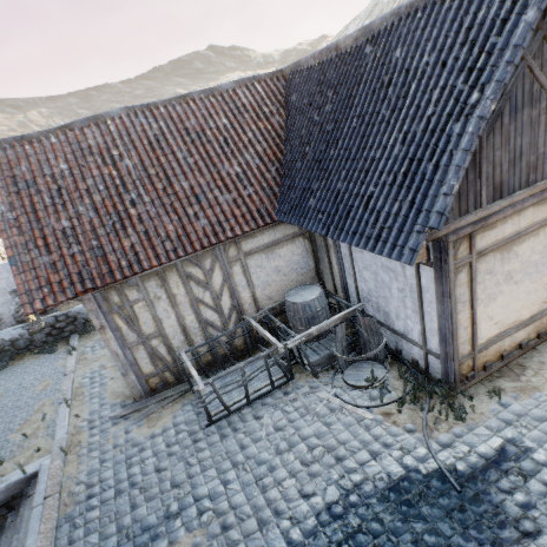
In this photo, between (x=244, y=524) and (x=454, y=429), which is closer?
(x=244, y=524)

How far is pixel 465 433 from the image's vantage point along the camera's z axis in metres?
5.71

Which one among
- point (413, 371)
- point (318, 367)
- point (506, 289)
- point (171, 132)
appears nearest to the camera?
point (506, 289)

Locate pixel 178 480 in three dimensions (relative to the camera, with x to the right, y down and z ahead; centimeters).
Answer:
(-164, 359, 631)

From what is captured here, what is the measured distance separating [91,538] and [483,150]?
8.22 m

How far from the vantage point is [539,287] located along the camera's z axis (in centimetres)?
662

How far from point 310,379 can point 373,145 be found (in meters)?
4.67

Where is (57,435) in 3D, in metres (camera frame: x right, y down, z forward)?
(-4.81, 3.63, 8.23)

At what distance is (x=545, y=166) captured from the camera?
5.88 m

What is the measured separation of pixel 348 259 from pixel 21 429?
8690mm

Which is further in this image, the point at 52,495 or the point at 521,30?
the point at 52,495

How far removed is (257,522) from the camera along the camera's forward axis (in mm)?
5237

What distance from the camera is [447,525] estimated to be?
4557mm

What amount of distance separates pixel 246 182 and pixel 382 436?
243 inches

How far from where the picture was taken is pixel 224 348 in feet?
28.3

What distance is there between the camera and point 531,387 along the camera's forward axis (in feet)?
20.3

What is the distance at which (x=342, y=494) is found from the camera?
530 centimetres

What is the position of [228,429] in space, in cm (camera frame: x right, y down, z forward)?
(-87, 304, 712)

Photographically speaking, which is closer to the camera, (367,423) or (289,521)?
(289,521)

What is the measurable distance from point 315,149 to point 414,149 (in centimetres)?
297

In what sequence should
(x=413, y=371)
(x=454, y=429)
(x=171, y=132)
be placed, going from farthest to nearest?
1. (x=171, y=132)
2. (x=413, y=371)
3. (x=454, y=429)

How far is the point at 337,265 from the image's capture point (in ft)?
28.6

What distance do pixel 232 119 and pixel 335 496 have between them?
873 cm
